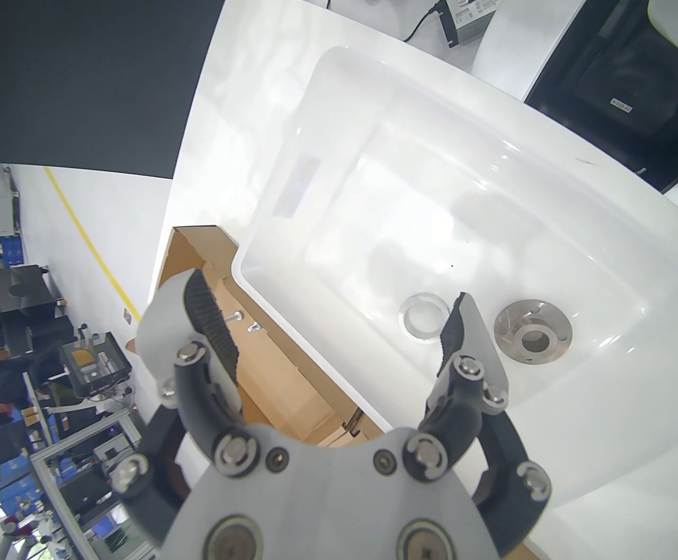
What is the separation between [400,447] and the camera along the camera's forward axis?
0.201 feet

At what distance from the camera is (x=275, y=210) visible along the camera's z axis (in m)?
0.22

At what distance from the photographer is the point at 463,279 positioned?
23.0 cm

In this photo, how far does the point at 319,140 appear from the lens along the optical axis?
7.95 inches

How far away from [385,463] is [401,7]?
4.054ft

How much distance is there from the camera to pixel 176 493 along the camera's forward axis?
6.5 centimetres

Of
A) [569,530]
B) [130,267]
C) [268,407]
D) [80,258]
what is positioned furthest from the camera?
[80,258]

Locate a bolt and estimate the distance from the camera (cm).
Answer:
(233, 317), 38.5 cm

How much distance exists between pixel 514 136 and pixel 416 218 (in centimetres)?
9.6

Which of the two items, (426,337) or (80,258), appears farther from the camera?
(80,258)

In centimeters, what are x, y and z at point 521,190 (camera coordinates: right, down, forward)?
(15.1, -7.4, 19.5)

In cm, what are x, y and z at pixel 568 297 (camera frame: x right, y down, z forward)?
(19.0, 1.1, 19.3)

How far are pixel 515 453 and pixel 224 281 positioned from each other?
0.30 meters

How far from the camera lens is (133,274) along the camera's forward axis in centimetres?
200.6

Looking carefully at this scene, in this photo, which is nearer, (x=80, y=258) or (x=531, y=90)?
(x=531, y=90)

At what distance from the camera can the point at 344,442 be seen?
0.25 meters

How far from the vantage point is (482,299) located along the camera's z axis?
0.23 metres

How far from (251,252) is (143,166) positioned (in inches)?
37.79
